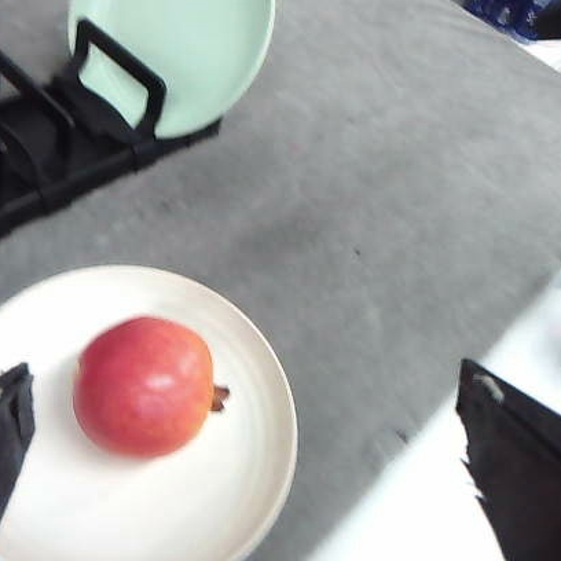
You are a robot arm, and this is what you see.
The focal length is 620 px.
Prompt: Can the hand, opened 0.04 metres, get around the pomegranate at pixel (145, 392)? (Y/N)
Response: N

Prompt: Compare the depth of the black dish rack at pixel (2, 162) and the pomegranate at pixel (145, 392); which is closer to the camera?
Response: the pomegranate

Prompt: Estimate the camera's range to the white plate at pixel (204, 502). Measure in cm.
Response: 36.5 centimetres

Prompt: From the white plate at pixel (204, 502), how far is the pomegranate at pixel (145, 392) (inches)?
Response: 3.3 inches

